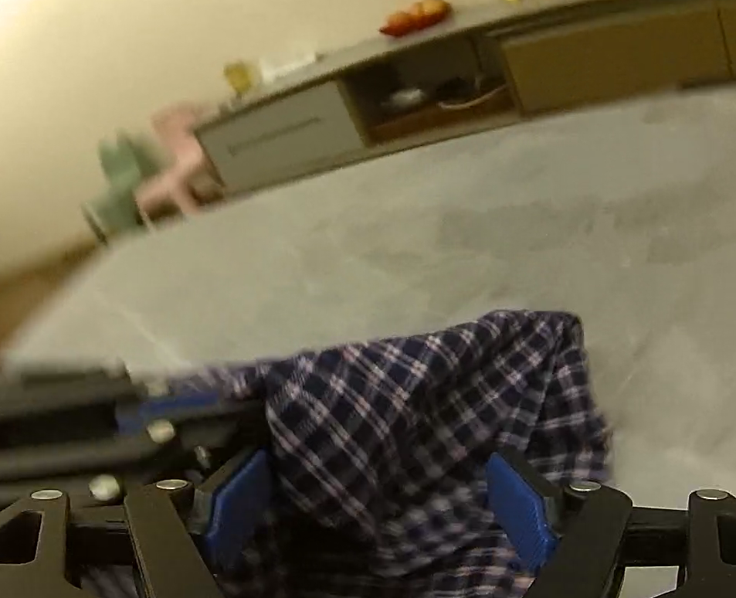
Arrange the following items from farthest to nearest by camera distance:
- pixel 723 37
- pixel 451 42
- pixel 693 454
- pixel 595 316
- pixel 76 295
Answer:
pixel 451 42 → pixel 723 37 → pixel 76 295 → pixel 595 316 → pixel 693 454

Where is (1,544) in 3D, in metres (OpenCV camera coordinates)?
(-0.056, 0.036, 0.069)

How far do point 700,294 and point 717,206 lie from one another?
0.323 ft

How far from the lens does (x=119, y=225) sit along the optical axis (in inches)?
96.06

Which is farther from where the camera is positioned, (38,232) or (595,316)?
(38,232)

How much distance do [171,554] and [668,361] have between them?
258 mm

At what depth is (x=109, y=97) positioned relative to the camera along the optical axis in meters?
2.330

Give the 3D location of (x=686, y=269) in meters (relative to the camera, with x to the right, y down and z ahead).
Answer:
(0.188, -0.020, 0.306)

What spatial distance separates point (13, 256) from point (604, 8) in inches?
148.30

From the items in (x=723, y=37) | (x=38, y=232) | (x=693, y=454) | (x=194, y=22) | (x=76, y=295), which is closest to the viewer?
(x=693, y=454)

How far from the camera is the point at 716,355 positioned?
24.6 centimetres

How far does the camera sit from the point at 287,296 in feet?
1.604

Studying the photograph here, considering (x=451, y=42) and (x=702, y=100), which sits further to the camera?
(x=451, y=42)

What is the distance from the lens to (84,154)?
259.7 cm

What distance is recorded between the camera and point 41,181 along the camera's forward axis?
285.7 cm

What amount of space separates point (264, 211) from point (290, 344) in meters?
0.317

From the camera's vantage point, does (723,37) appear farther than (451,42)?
No

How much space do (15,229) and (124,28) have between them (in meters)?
1.852

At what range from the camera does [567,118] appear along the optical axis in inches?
21.81

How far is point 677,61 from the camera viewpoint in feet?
3.814

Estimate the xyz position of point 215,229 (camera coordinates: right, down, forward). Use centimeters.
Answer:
(-19.4, -9.0, 72.1)

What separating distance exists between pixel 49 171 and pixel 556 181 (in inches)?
120.26

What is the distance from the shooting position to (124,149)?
2.428 m
